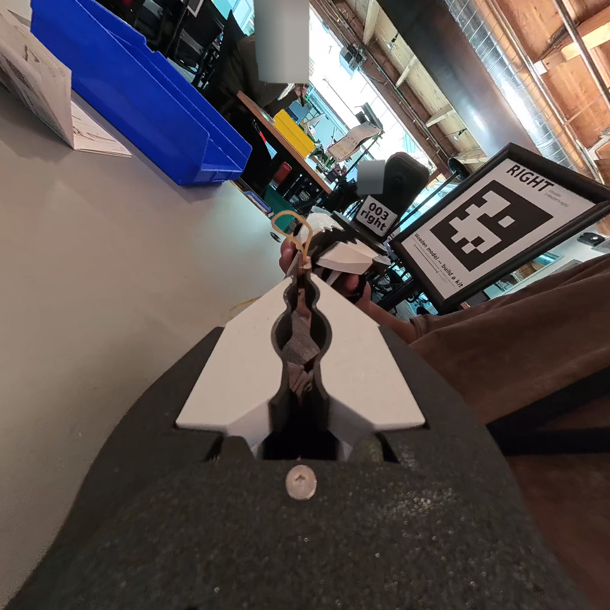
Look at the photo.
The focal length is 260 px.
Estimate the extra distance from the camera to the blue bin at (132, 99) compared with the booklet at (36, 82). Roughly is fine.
around 15 cm
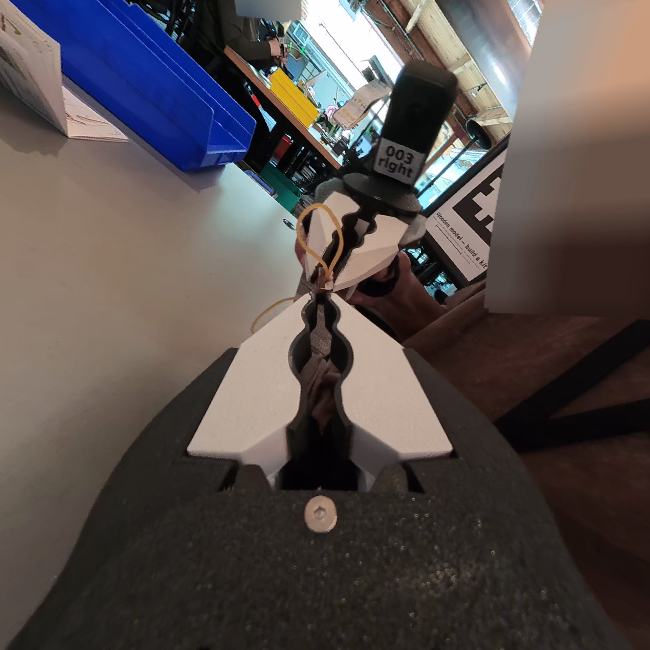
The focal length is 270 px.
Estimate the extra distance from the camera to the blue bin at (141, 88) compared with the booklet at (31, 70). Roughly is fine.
around 14 cm
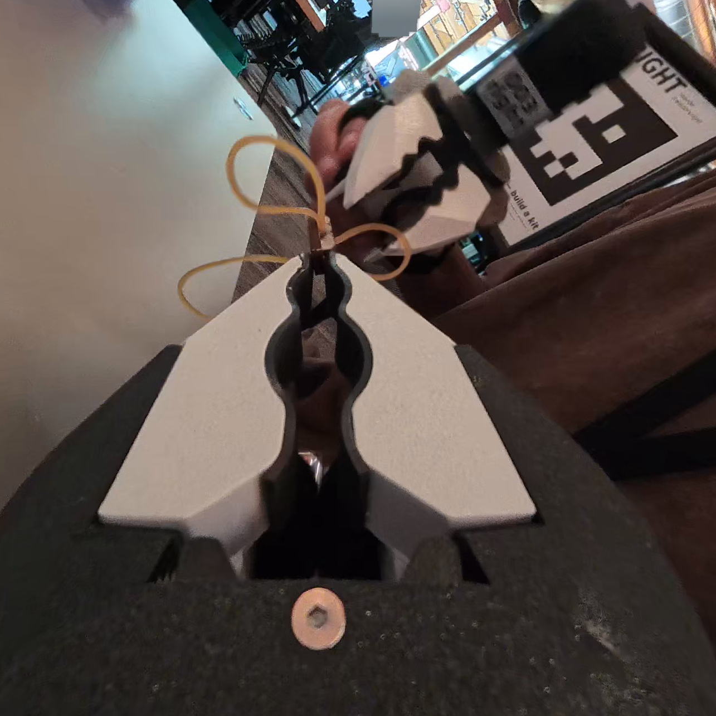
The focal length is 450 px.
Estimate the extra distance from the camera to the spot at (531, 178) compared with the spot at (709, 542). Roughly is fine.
around 40 cm
